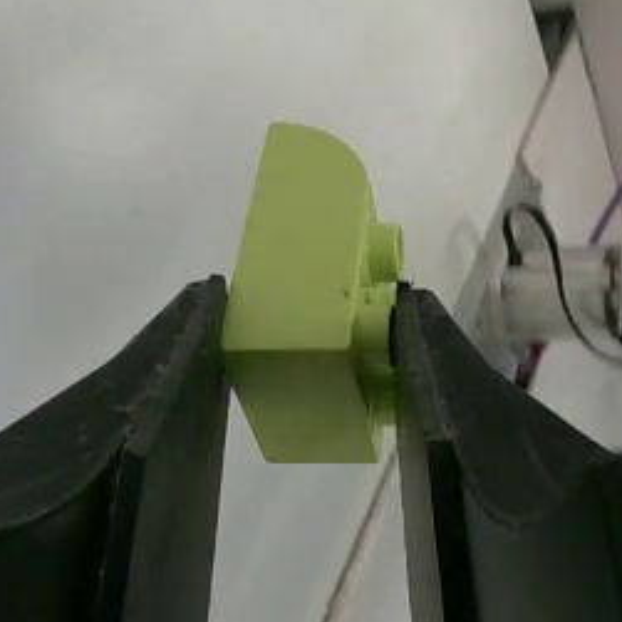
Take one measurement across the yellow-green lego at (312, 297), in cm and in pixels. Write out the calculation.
Real size: about 5.3 cm
Edge pixels: (302, 461), (324, 132)
Size in pixels = sqrt((324 - 302)^2 + (461 - 132)^2) = 330 px
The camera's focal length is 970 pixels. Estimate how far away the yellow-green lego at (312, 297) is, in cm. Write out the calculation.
Distance = focal length * real size / size in pixels = 970 * 5.3 / 330 = 15.6 cm
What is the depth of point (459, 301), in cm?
63.0
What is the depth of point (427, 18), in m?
0.626
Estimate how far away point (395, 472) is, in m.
0.539
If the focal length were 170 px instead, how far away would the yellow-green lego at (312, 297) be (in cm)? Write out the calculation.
Distance = focal length * real size / size in pixels = 170 * 5.3 / 330 = 2.7 cm
